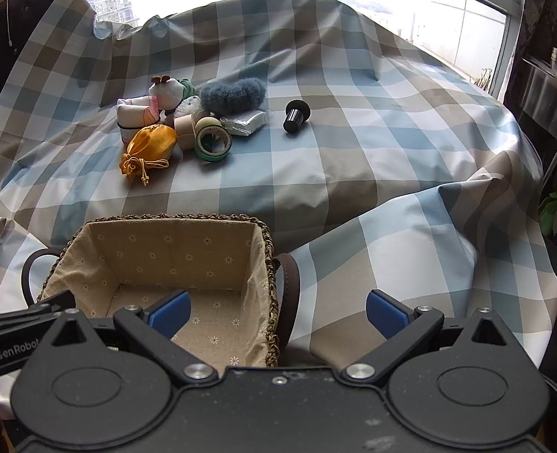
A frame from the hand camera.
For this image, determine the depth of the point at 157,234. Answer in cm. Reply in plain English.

The point at 157,234 lies at roughly 28.3 cm from the camera.

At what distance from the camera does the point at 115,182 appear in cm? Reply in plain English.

The camera is separated from the point at 115,182 by 33.0 cm.

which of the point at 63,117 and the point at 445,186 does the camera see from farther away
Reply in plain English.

Checking the point at 63,117 against the point at 445,186, the farther from the camera turns out to be the point at 63,117.

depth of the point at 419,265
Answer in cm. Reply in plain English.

The distance from the camera to the point at 419,265 is 20.9 cm.

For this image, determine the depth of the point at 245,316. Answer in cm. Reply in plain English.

From where the picture was taken, the point at 245,316 is about 29.6 cm away.

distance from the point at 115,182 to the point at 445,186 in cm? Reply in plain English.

As the crow flies, the point at 115,182 to the point at 445,186 is 40.8 cm.

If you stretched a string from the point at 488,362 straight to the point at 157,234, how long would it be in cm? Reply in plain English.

The real-world distance between the point at 488,362 and the point at 157,234 is approximately 30.0 cm.

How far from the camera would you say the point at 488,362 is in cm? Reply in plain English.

Judging by eye, the point at 488,362 is 5.2 cm from the camera.

